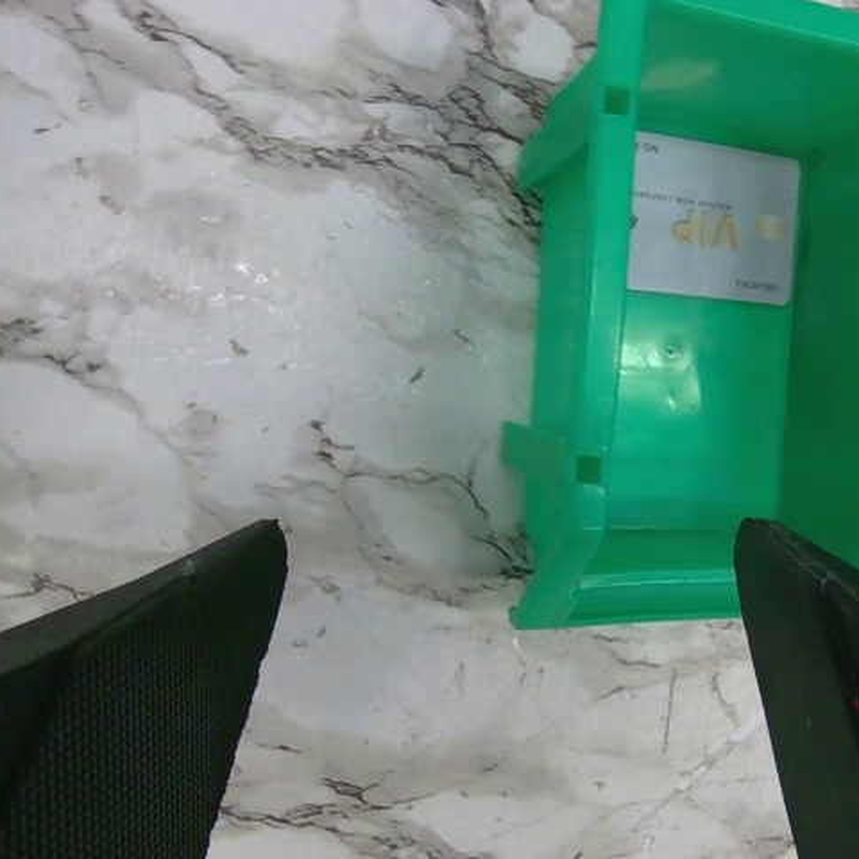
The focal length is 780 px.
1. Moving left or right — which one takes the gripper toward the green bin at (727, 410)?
Right.
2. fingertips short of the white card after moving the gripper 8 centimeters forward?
Yes.
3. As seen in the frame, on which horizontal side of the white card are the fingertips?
Left.
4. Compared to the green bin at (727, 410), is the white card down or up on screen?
Up.
